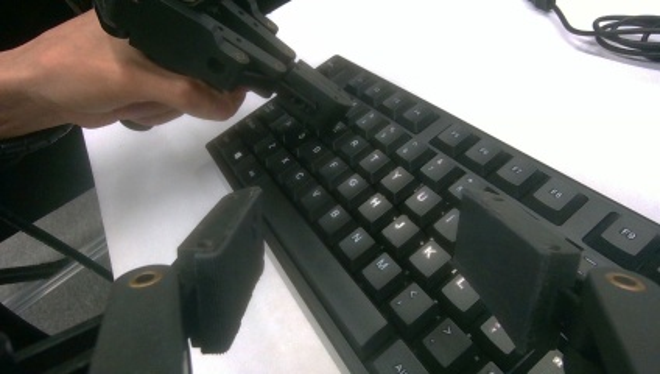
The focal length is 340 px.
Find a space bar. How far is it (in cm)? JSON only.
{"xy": [358, 318], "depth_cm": 14.1}
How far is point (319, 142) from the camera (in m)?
0.21
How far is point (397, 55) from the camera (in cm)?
28.5
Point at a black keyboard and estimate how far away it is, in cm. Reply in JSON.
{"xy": [363, 184], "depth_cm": 18.1}
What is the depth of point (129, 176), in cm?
28.0
